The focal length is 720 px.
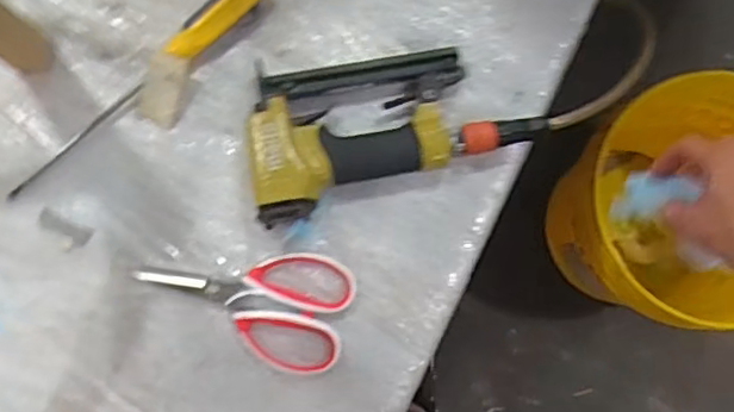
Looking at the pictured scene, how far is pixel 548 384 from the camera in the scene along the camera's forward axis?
118.6 cm

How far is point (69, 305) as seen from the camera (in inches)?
24.48

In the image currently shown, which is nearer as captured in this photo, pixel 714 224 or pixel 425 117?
pixel 714 224

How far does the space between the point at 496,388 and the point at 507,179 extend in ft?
2.11

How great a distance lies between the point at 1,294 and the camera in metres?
0.62

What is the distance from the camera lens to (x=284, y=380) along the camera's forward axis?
603mm

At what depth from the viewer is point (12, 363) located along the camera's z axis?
2.010 feet

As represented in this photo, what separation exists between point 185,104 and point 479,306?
74.3 cm

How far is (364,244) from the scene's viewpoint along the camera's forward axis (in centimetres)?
62.2

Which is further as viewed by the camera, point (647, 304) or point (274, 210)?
point (647, 304)

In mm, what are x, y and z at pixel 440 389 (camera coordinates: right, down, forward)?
(122, 307, 1206)

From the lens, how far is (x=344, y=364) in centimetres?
61.1

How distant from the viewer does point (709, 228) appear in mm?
482

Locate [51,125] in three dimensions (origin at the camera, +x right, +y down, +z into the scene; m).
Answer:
(-0.279, -0.071, 0.641)

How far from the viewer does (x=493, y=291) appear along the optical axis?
1244 millimetres

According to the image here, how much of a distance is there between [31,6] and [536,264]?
884 mm

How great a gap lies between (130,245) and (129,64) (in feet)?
0.54

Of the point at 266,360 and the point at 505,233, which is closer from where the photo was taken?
the point at 266,360

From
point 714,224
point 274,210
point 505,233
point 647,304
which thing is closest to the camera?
point 714,224

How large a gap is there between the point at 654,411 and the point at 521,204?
39.0 cm

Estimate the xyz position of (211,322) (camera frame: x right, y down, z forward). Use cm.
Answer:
(-13.4, 10.0, 62.3)

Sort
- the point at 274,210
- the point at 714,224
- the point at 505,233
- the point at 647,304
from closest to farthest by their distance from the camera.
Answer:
the point at 714,224 < the point at 274,210 < the point at 647,304 < the point at 505,233

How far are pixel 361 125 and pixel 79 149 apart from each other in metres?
0.25
